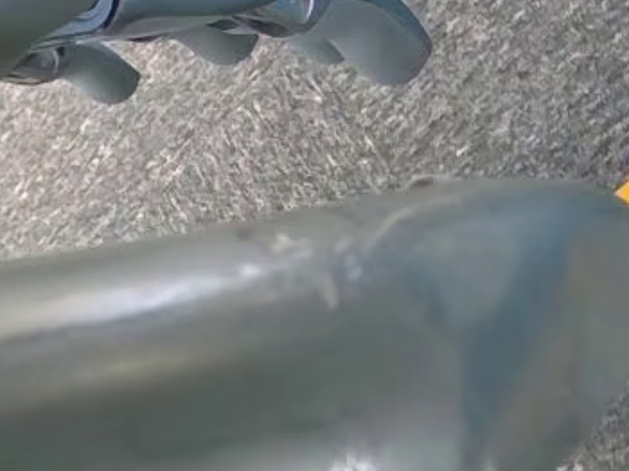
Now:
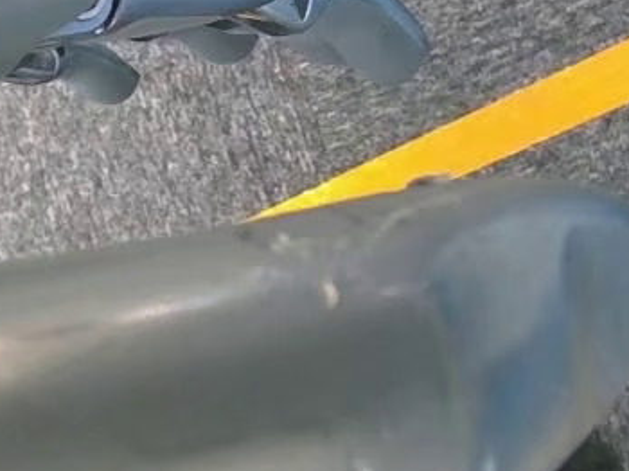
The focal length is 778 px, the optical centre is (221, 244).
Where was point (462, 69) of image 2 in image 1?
[588, 153]
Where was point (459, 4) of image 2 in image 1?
[563, 95]
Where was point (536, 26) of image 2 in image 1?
out of view
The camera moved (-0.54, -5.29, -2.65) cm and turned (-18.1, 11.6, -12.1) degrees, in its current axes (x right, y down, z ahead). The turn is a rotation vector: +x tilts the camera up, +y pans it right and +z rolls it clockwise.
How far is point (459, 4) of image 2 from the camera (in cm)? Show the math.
Match in image 1: (563, 95)
Lens distortion: small
Without the rotation = (563, 95) rotated by (18.1, -11.6, 12.1) degrees = (462, -98)
Shift in y = -98 − 4 = -102 px
Pixels from centre = -98 − 244 = -342 px
Depth = (focal length × move down − pixels from centre × move ahead) ÷ shift = (778 × (-5.29) − (-342) × (-2.65)) ÷ (-102) = (-4115.62 − 906.3) ÷ (-102) = -5021.92 ÷ (-102) = 49.2 cm
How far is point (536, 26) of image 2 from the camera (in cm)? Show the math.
Match in image 1: out of view, so can't triangulate
Depth by eye ≈ 48.0 cm
